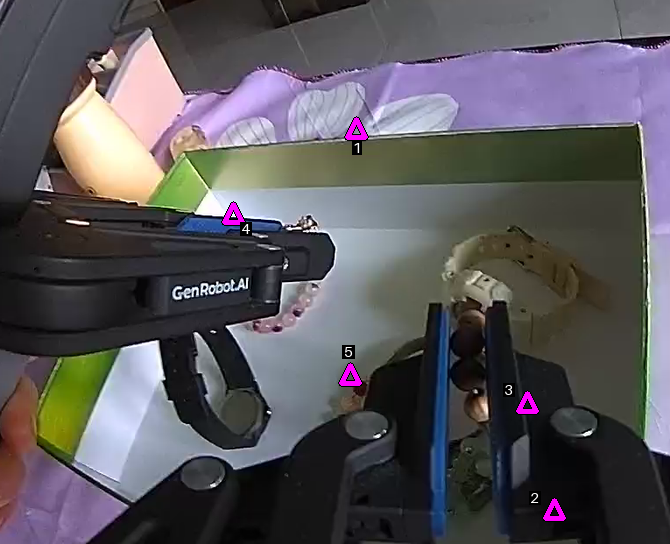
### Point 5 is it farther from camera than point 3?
yes

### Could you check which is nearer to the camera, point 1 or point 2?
point 2

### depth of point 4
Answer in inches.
around 15 inches

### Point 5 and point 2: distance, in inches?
around 8 inches

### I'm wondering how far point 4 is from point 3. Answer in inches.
around 12 inches

